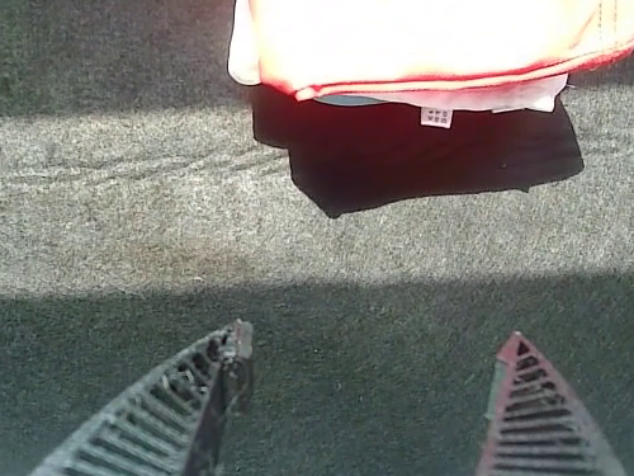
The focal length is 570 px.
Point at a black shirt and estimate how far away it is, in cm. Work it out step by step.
Pixel: (425, 163)
Opposite edges: (289, 152), (583, 162)
Size in pixels = √((583 - 289)² + (162 - 152)²) = 294 px
Physical size ≈ 15.8 cm
Distance = focal length · physical size / size in pixels = 570 · 15.8 / 294 = 30.6 cm
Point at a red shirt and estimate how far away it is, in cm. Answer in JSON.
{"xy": [439, 9], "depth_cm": 22.3}
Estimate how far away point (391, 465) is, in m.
0.291
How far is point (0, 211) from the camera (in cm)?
29.4
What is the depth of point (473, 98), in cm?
24.5
